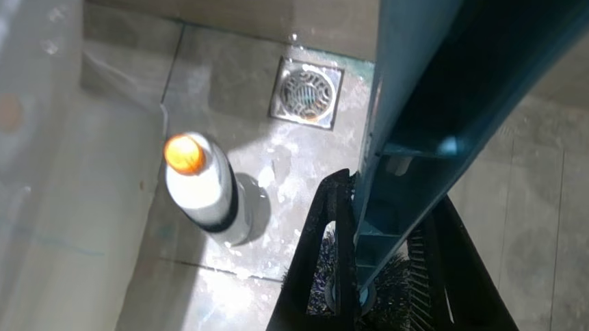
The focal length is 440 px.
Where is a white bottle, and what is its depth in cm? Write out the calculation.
Pixel: (205, 189)
Edge pixels: (178, 205), (233, 175)
Size in the image = √((233 − 178)² + (205 − 175)²) = 63 px
Real size ≈ 6.2 cm
Distance = focal length × real size / size in the image = 440 × 6.2 / 63 = 43.3 cm
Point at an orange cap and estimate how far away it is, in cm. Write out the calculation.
Pixel: (184, 154)
Edge pixels: (172, 167), (196, 143)
Size in the image = √((196 − 172)² + (167 − 143)²) = 34 px
Real size ≈ 2.9 cm
Distance = focal length × real size / size in the image = 440 × 2.9 / 34 = 37.5 cm
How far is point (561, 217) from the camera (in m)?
0.654
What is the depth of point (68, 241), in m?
0.442
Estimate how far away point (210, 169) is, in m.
0.397
